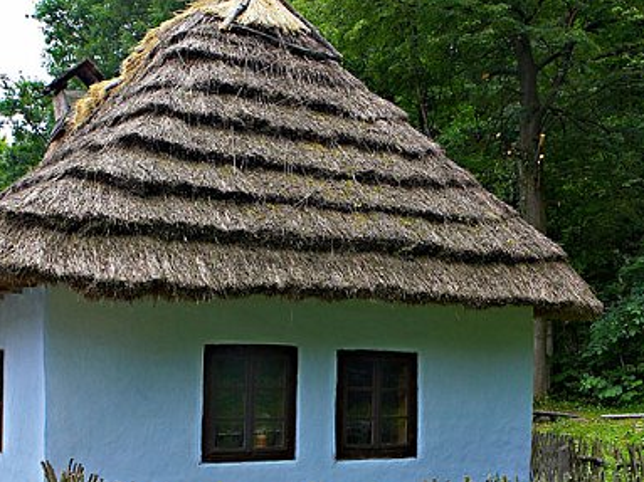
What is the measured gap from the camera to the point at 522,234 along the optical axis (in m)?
9.99

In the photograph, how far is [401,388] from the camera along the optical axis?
9124 millimetres

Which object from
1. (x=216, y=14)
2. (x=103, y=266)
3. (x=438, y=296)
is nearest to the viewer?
(x=103, y=266)

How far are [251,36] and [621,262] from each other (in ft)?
39.4

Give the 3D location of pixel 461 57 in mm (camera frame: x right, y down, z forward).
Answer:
(2895, -3763, 18389)

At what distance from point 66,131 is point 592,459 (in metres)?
8.12

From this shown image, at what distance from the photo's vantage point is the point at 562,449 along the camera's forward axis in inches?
368

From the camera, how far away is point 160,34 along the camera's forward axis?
11.4 m

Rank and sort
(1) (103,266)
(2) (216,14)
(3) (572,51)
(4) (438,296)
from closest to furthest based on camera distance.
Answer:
1. (1) (103,266)
2. (4) (438,296)
3. (2) (216,14)
4. (3) (572,51)

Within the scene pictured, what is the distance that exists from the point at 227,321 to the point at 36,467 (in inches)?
80.7

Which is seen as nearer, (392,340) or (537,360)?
(392,340)

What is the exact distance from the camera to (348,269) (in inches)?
324

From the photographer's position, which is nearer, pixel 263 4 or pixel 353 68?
pixel 263 4

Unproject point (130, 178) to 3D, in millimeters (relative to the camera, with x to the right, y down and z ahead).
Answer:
(-1641, -524, 7875)

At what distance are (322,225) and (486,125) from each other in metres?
13.2

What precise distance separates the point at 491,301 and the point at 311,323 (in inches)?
71.7

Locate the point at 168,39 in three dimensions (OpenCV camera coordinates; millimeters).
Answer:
(-1754, -2324, 10690)

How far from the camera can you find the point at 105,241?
7.41 metres

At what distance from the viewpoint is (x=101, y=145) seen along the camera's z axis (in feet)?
27.9

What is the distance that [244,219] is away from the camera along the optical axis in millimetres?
8160

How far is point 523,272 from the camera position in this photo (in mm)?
9333

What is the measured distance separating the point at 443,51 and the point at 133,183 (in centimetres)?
1132

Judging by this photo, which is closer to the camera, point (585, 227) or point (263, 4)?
point (263, 4)
